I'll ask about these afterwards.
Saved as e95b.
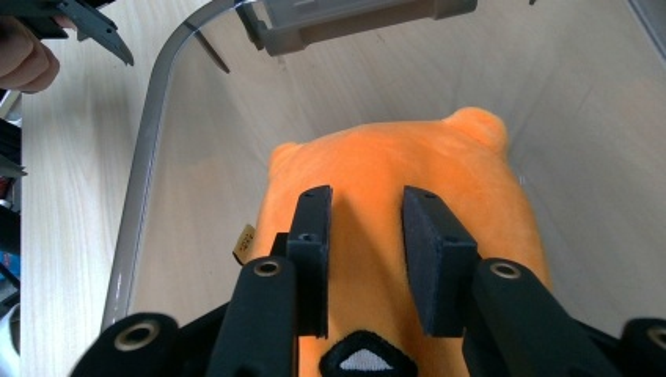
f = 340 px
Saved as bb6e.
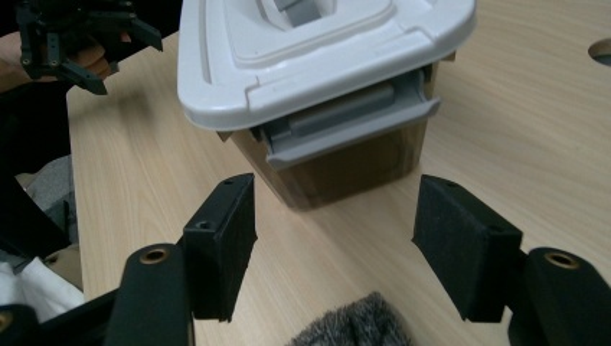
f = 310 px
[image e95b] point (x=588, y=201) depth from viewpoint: 20 centimeters.
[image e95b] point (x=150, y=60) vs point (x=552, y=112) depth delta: 11 centimeters.
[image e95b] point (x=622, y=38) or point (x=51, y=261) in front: Point (x=622, y=38).
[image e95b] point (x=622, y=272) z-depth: 18 centimeters.
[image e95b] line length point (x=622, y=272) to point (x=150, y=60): 40 centimeters.
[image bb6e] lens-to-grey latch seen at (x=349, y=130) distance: 16 centimeters.
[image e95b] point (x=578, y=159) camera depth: 21 centimeters.
